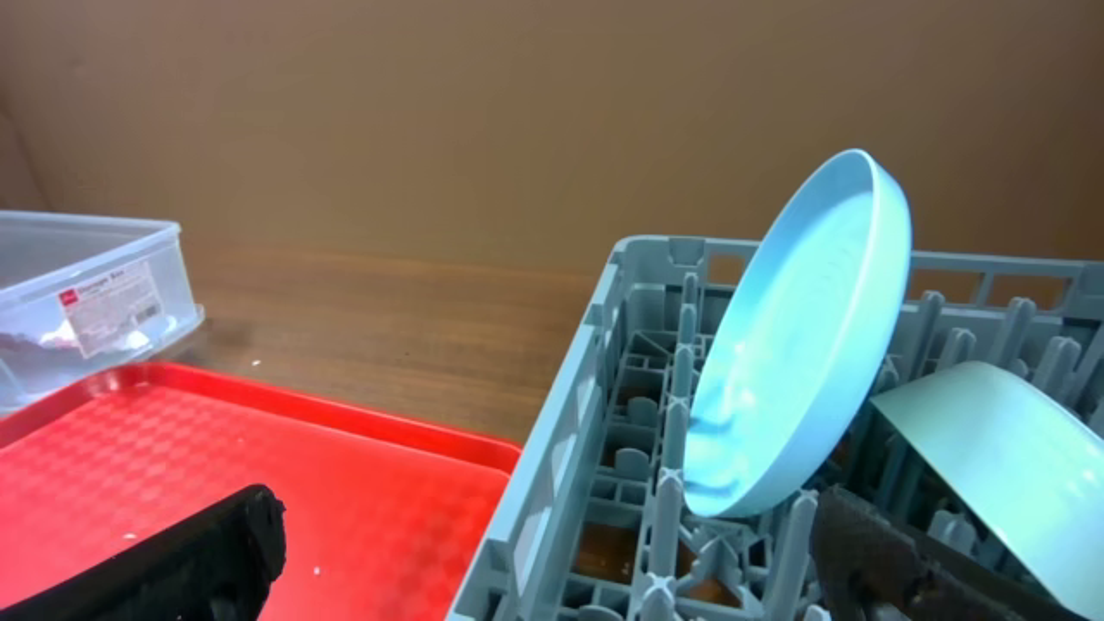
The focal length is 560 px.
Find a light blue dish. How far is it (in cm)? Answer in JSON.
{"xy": [815, 307], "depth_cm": 29.2}
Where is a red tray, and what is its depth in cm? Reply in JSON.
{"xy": [135, 447], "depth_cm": 39.7}
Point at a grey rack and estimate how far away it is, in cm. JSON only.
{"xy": [696, 568], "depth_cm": 27.2}
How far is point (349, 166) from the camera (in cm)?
68.0
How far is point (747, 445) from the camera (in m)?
0.303
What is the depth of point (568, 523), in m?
0.270
